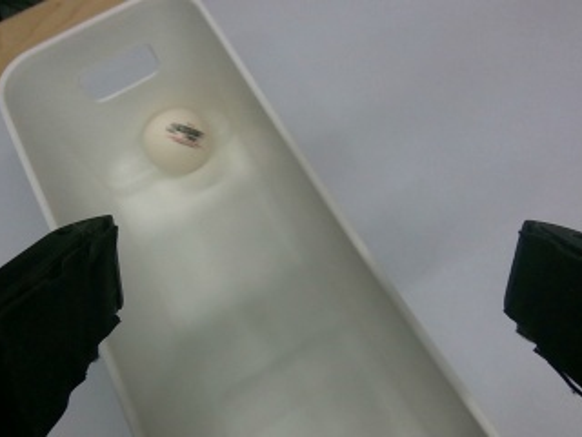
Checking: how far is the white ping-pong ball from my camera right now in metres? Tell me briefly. 0.225 m or so.
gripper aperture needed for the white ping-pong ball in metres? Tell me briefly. Looks like 0.037 m.
